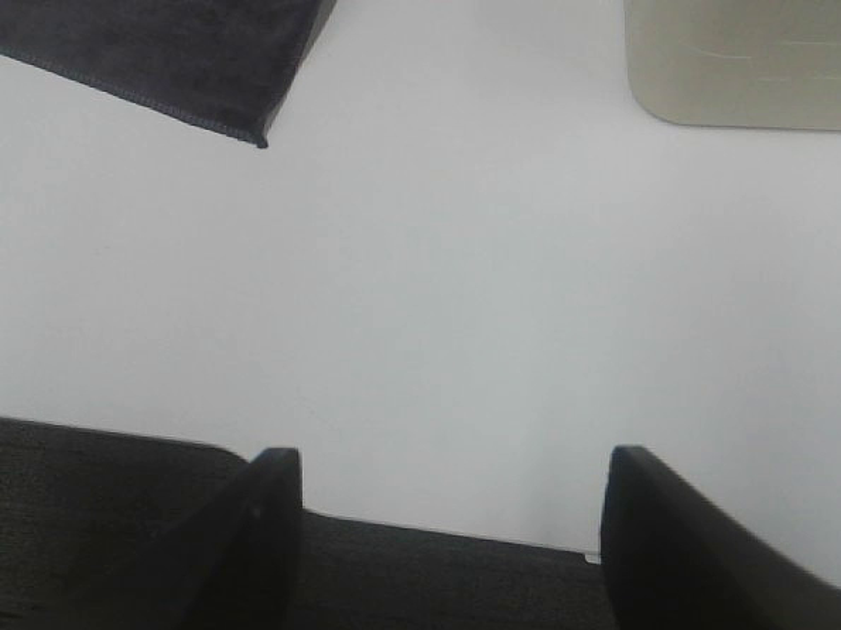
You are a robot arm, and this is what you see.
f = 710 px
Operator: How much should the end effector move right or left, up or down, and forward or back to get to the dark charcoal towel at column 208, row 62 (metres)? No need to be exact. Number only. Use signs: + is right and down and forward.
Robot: -0.13, -0.06, 0.32
